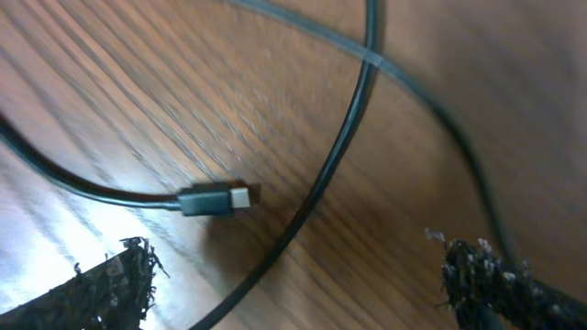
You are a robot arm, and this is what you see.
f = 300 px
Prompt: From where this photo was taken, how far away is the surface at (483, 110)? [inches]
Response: 5.2

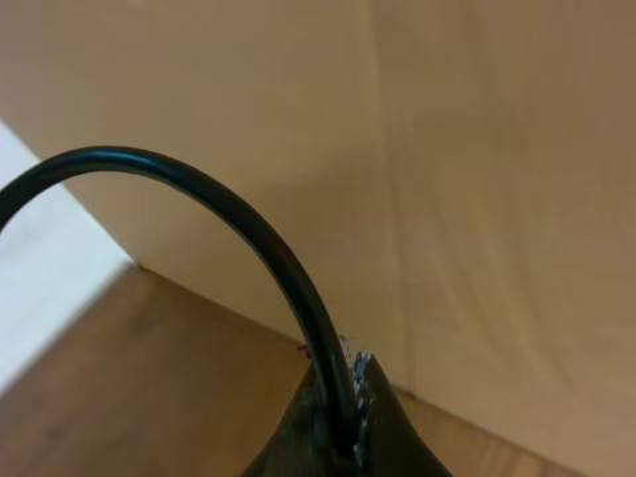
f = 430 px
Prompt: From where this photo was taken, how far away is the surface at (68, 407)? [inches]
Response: 18.6

